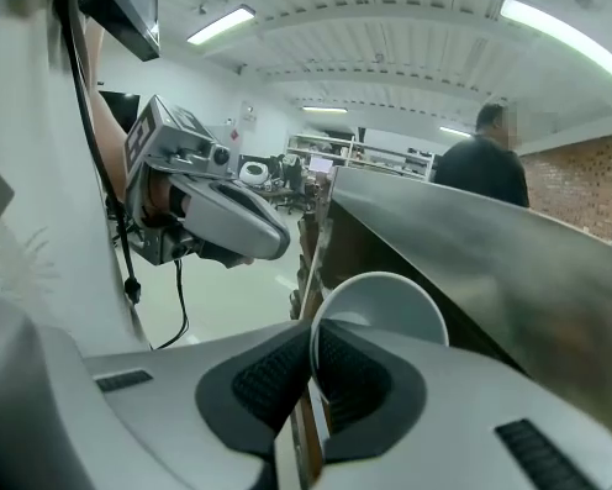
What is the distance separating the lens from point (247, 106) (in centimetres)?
292.5

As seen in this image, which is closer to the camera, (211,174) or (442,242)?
(442,242)

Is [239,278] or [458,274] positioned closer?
[458,274]

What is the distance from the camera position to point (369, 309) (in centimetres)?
12.3

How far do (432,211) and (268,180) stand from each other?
6.210 feet

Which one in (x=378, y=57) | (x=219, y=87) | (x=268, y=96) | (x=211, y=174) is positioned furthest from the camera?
(x=268, y=96)

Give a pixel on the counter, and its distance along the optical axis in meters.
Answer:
(489,262), 0.089 meters

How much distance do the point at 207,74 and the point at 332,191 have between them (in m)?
3.56

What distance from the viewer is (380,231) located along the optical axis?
0.745 ft

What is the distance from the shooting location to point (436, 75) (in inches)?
60.47

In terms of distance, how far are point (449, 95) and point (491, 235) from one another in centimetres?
318.6

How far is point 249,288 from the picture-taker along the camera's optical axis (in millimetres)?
1622

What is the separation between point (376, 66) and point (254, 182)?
95.66 inches

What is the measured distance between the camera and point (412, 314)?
11.3 cm

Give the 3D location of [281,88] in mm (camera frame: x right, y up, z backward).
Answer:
(-566, 3215, -3059)

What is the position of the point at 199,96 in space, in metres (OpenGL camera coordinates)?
(-1.800, 2.330, -2.257)

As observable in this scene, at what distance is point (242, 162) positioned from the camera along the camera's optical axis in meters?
2.48

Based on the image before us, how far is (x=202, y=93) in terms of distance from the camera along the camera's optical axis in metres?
2.26
